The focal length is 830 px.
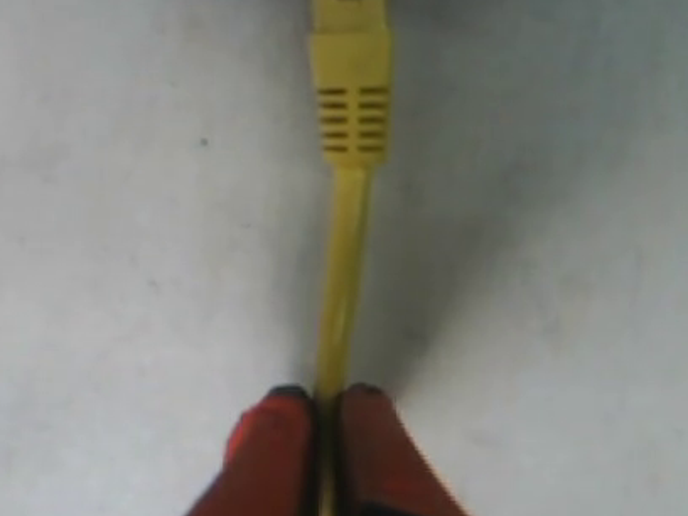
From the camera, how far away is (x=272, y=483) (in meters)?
0.087

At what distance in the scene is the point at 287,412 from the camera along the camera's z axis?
0.104 meters

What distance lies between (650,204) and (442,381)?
0.043 m

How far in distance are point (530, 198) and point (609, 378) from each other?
32 millimetres

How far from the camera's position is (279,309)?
5.24 inches

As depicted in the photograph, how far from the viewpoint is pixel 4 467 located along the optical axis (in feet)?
0.453

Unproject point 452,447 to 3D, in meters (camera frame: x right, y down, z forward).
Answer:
(0.018, 0.031, 0.138)

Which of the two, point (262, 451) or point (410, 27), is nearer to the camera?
point (262, 451)

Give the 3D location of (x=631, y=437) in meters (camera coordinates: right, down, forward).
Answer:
(0.047, 0.029, 0.138)

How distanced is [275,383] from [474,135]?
0.051m

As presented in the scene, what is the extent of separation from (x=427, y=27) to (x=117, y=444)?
3.28 inches

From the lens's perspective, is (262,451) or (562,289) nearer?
(262,451)

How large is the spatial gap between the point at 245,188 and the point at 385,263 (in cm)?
2.5

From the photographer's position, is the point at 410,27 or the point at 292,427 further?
the point at 410,27

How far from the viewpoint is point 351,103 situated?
0.109 meters

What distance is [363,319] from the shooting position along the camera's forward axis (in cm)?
13.4

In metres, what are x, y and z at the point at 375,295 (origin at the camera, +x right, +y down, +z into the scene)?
(0.005, 0.006, 0.133)

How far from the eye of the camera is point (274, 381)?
0.136 meters

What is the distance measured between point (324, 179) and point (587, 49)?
0.044 m

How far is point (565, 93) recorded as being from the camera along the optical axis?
0.127 metres

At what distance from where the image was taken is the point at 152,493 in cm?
13.9
